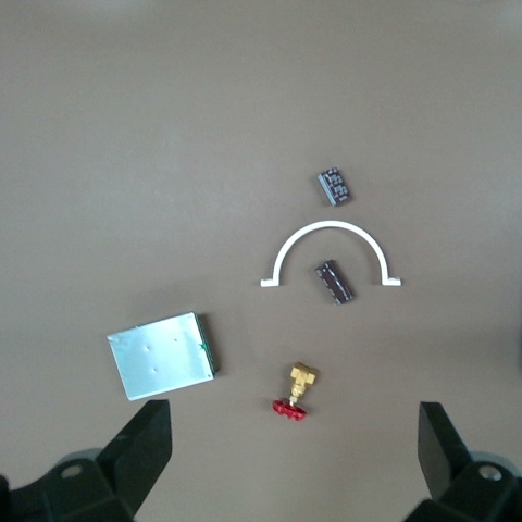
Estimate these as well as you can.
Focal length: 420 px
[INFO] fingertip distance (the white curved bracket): 45 centimeters
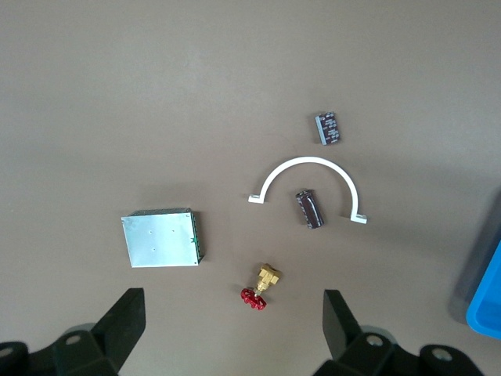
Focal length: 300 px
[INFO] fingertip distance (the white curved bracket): 35 centimeters
